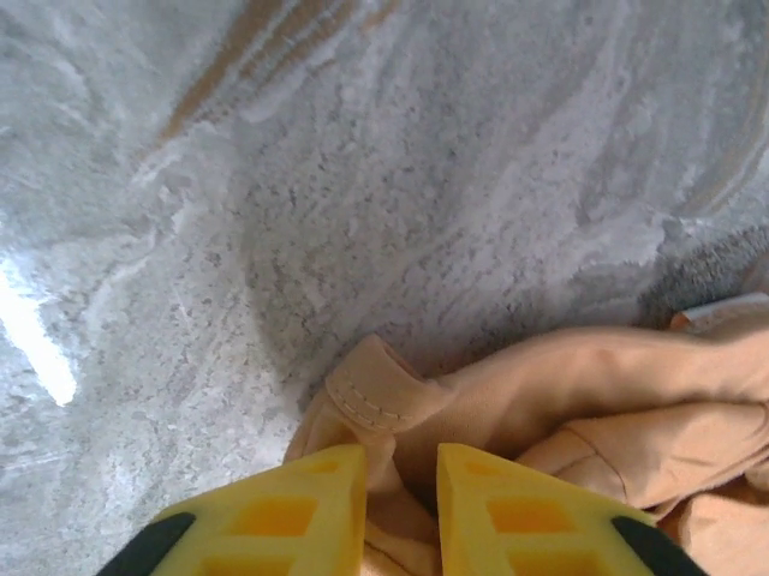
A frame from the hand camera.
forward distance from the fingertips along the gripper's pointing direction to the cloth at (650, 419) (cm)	1.7
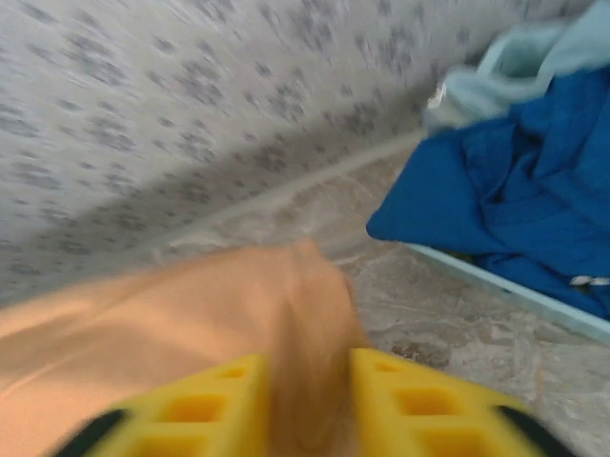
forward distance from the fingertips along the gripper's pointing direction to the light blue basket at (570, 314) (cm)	10.7
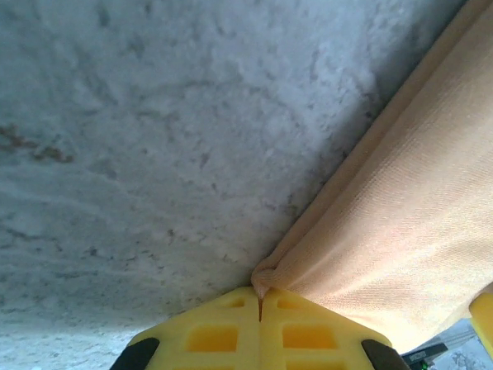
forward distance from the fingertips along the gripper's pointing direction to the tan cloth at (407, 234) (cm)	0.7
